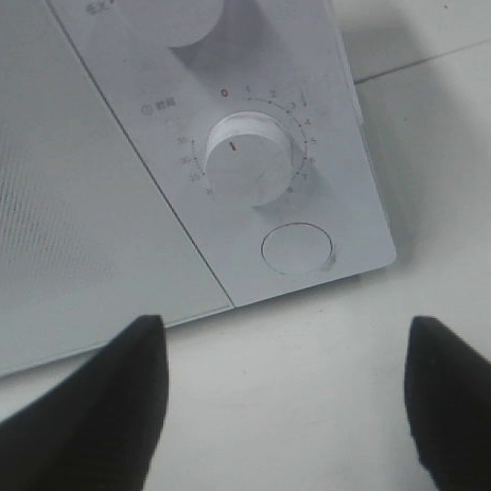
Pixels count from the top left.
Break down the path from the hand to the timer dial into its three gripper-frame parts.
=> Left: 11 mm, up: 18 mm and forward: 107 mm.
my fingertips and the round button: how far apart?
=> Approx. 148 mm.
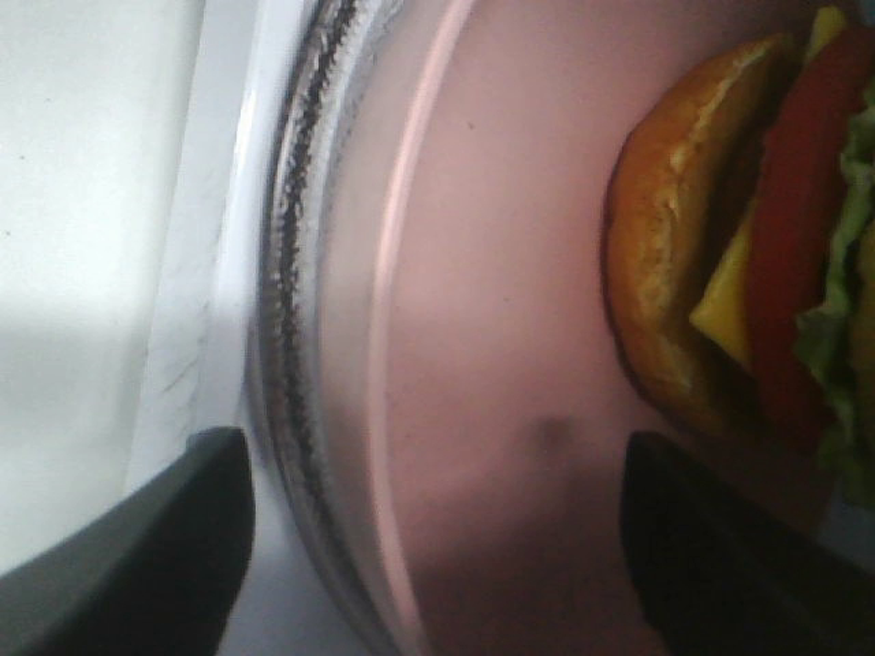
Break down the path from the hand to the pink plate seen at (479,302) into its three gripper-frame parts.
=> Right: 10 mm, up: 18 mm and forward: 39 mm.
my fingertips and the burger seen at (745,233): how far apart?
=> Approx. 78 mm.
